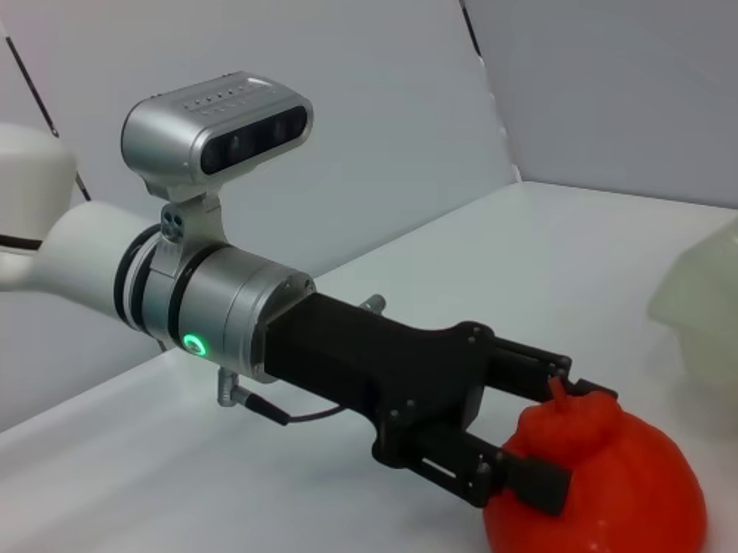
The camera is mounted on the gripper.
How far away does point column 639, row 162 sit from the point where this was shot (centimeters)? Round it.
Approx. 74 centimeters

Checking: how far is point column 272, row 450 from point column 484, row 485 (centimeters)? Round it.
Approx. 25 centimeters

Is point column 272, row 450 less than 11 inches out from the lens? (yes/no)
No

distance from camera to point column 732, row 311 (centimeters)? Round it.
Approx. 46 centimeters

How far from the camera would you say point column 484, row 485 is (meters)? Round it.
Approx. 0.35 meters

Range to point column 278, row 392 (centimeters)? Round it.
Approx. 65 centimeters

